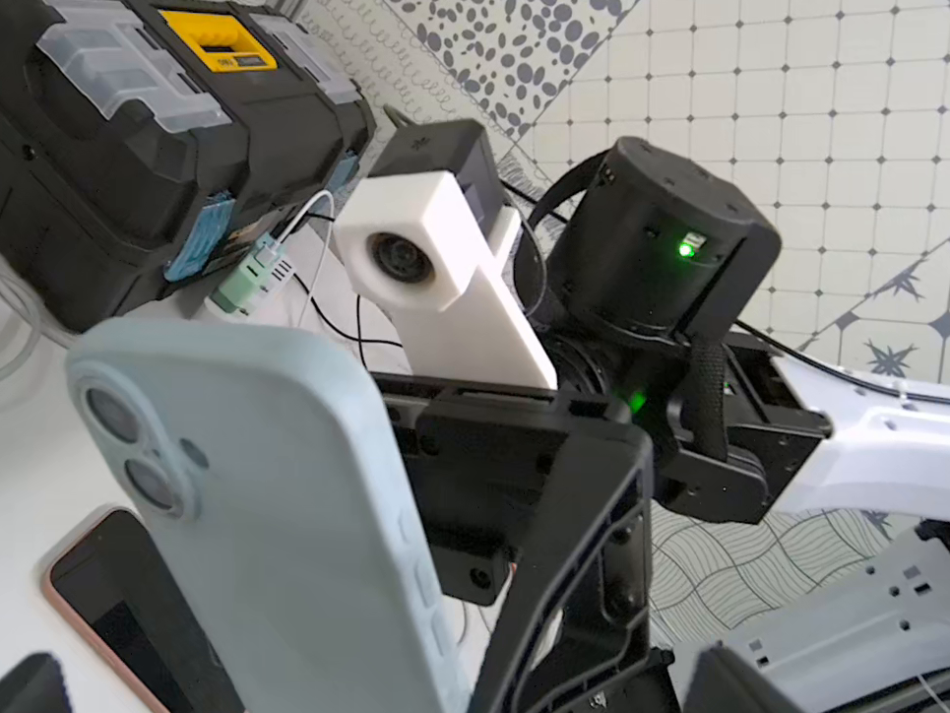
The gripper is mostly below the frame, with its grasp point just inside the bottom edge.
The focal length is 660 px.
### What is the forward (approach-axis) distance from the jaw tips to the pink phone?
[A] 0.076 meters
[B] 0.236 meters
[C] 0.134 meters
[B] 0.236 meters

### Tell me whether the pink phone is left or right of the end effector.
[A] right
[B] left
[B] left

